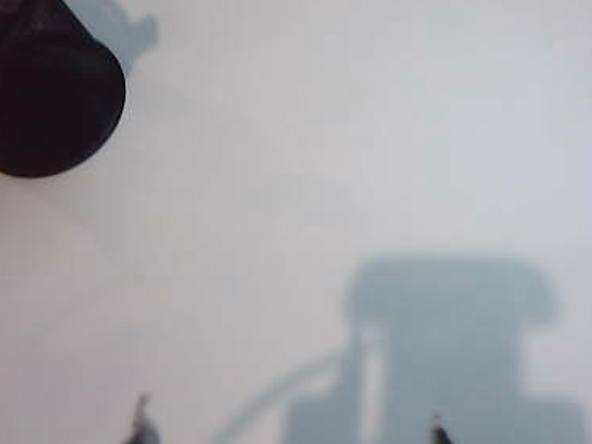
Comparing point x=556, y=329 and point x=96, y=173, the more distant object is point x=96, y=173.
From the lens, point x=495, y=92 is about 35.0 centimetres away.
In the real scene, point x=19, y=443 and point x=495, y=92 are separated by 27.2 centimetres, point to point.
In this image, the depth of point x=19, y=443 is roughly 33.9 centimetres.
